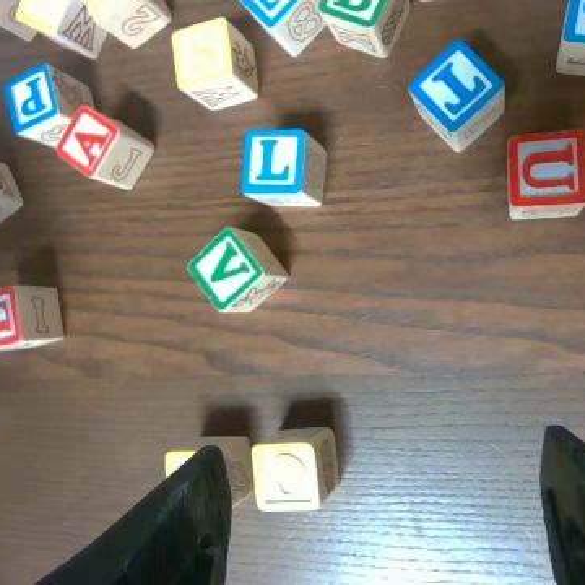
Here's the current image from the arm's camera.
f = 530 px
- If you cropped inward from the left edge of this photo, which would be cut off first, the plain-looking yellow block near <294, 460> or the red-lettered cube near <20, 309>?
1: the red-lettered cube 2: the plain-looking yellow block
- 1
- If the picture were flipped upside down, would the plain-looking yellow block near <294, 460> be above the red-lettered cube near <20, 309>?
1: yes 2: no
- 1
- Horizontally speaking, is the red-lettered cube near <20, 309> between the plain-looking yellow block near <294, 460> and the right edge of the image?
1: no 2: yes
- 1
